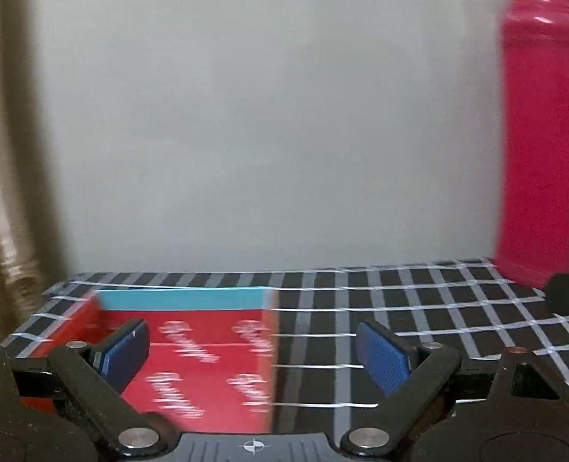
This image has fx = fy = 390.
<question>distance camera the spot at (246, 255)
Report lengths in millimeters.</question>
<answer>534</answer>
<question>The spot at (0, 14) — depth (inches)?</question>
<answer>17.7</answer>
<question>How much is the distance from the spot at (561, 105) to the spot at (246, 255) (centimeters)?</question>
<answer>43.9</answer>
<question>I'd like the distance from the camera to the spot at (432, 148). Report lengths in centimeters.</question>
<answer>46.7</answer>
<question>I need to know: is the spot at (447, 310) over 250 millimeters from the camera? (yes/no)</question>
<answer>Yes.</answer>
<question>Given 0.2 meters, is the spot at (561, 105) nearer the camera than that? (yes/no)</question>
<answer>No.</answer>
